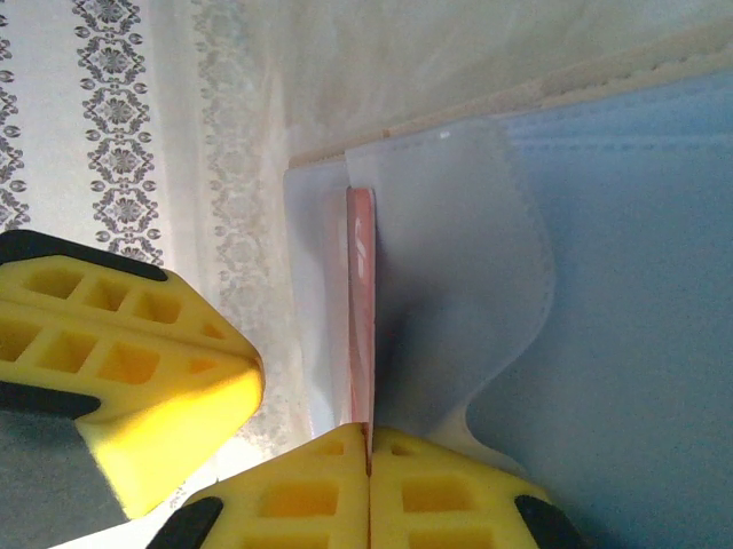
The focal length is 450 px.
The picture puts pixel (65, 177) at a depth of 515 millimetres.
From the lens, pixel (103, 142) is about 531 millimetres away.
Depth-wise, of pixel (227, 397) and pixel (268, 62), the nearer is pixel (227, 397).
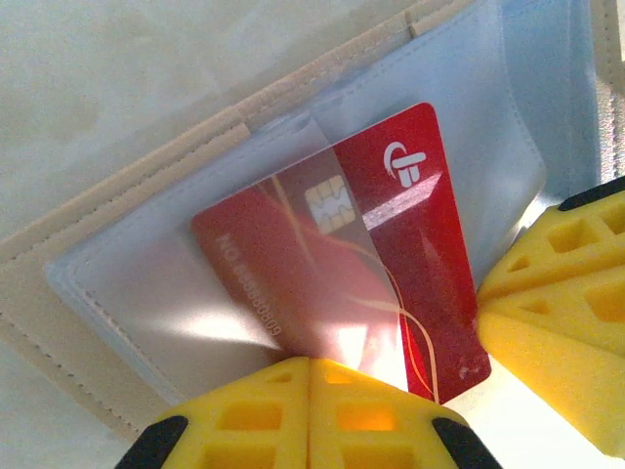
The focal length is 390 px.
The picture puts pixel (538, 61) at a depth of 99 millimetres.
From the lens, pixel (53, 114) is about 68 millimetres away.
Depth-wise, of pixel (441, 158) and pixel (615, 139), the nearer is pixel (441, 158).
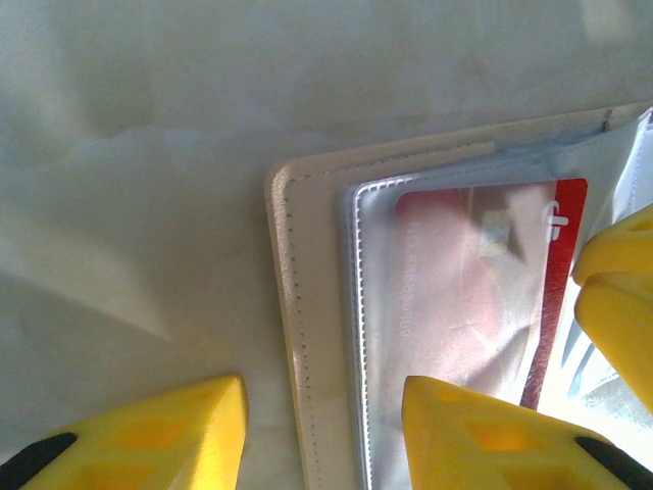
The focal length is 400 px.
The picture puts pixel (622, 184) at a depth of 117 millimetres.
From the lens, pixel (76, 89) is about 63 millimetres away.
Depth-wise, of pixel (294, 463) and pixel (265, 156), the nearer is pixel (265, 156).
